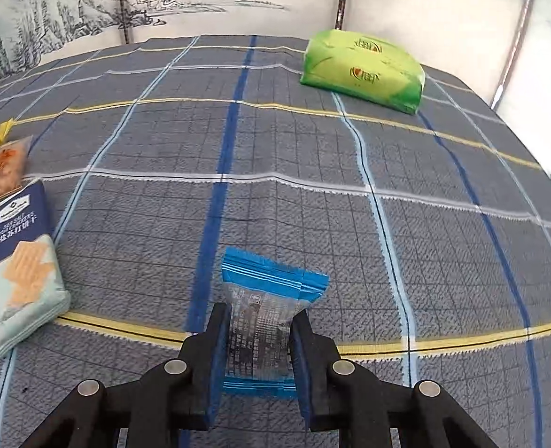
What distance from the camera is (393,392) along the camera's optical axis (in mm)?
66

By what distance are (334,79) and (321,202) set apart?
17.6 centimetres

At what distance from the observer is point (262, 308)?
10.8 centimetres

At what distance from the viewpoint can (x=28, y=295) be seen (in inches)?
4.11

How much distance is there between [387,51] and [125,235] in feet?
1.068

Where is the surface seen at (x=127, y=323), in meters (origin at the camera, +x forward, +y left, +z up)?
(0.121, 0.071, -0.048)

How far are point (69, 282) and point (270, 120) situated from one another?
0.200 meters

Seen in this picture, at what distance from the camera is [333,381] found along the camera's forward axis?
71 millimetres

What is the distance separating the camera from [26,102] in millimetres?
288

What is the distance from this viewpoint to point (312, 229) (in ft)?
0.549

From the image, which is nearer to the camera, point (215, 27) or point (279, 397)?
point (279, 397)

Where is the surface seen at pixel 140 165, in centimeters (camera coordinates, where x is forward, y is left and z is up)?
(19.3, 9.9, 4.4)

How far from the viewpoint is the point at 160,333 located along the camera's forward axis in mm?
120

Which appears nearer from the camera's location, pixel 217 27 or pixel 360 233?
pixel 360 233

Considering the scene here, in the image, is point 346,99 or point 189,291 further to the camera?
point 346,99

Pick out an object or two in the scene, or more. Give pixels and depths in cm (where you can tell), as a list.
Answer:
- green pack [364, 69]: 26.4 cm
- navy cracker packet [21, 259]: 11.7 cm
- orange-printed clear packet [3, 170]
- counter [397, 163]: 22.0 cm
- small yellow wrapper [0, 135]
- blue-edged clear snack packet [263, 323]

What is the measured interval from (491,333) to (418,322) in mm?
57

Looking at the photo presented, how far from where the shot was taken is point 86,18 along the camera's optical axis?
456 millimetres
